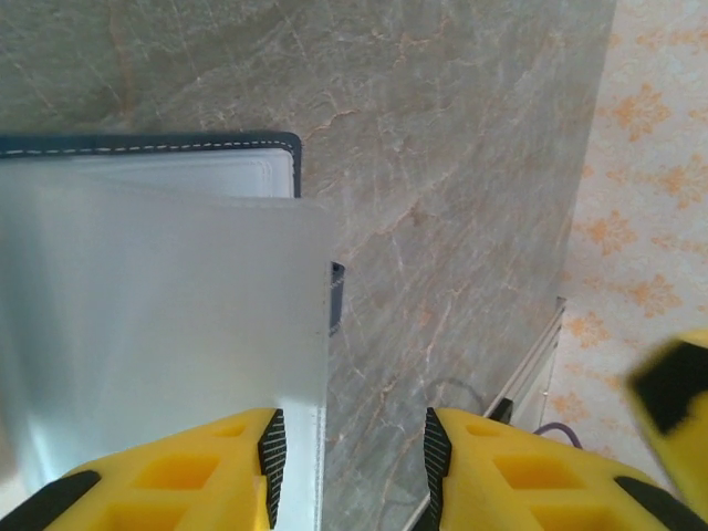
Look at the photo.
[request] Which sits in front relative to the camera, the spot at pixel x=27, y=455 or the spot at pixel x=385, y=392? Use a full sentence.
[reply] Comparing the spot at pixel x=27, y=455 with the spot at pixel x=385, y=392, the nearer to the camera is the spot at pixel x=27, y=455.
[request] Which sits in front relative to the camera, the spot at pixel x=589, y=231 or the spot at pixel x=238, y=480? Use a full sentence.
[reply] Comparing the spot at pixel x=589, y=231 with the spot at pixel x=238, y=480, the nearer to the camera is the spot at pixel x=238, y=480.
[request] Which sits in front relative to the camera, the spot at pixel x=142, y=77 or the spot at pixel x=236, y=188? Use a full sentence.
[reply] Comparing the spot at pixel x=142, y=77 with the spot at pixel x=236, y=188, the nearer to the camera is the spot at pixel x=142, y=77.
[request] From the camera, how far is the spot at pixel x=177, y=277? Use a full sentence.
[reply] From the viewpoint of this photo, the spot at pixel x=177, y=277 is 10.7 centimetres away.
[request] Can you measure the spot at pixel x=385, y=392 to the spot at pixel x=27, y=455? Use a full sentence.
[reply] distance from the spot at pixel x=385, y=392 to the spot at pixel x=27, y=455 is roughly 16.3 centimetres
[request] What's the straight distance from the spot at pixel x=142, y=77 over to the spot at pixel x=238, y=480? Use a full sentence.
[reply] From the spot at pixel x=142, y=77 to the spot at pixel x=238, y=480 it is 8.4 centimetres.
